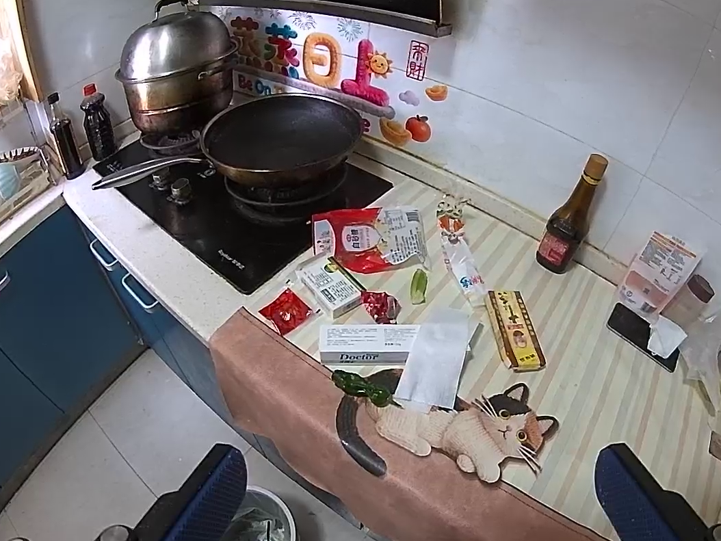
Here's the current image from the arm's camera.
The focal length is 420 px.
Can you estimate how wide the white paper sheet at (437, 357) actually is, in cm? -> 7.9 centimetres
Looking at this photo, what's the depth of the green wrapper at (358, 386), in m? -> 0.549 metres
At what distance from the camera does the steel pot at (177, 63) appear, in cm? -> 65.8 centimetres
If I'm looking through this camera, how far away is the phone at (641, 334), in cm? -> 69.8 centimetres
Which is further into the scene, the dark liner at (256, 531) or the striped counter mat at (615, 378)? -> The dark liner
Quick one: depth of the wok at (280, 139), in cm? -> 76.2 centimetres
